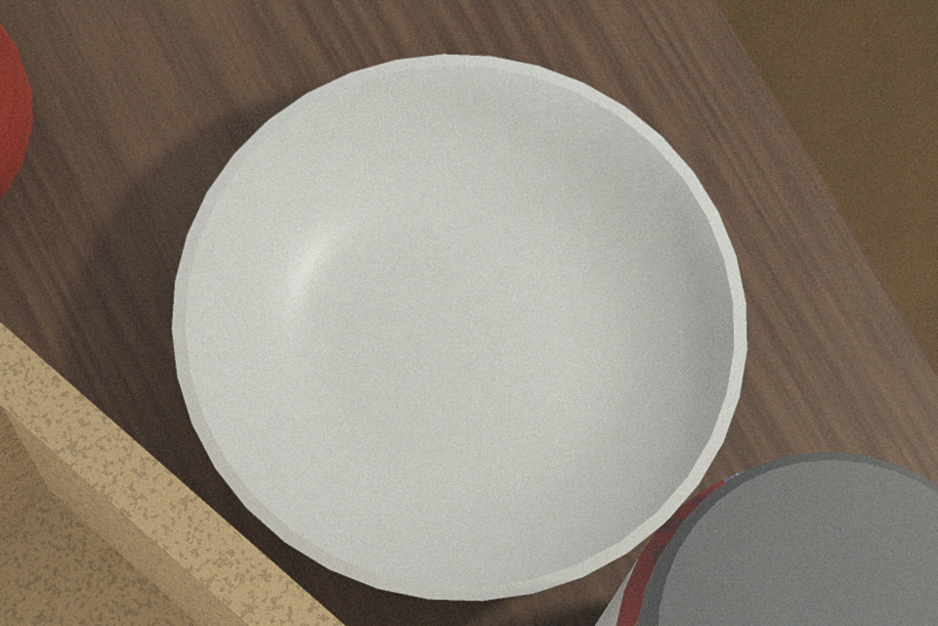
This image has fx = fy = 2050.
Euclidean the bowl at x=459, y=328–the point at x=288, y=377:
4.3 cm
closest between the bowl at x=459, y=328 and the point at x=780, y=8:
the bowl at x=459, y=328
which nearer the point at x=93, y=125 vs the point at x=884, y=90:
the point at x=93, y=125
lens-to-point at x=687, y=403 distance:
48.2 cm
the point at x=288, y=377 depth value:
49.1 cm
estimated 3D distance, the point at x=93, y=125 to the point at x=87, y=509:
11.1 cm
the point at x=87, y=509 camera distance:
45.2 cm
the point at x=129, y=225 depth (from camera):
50.8 cm
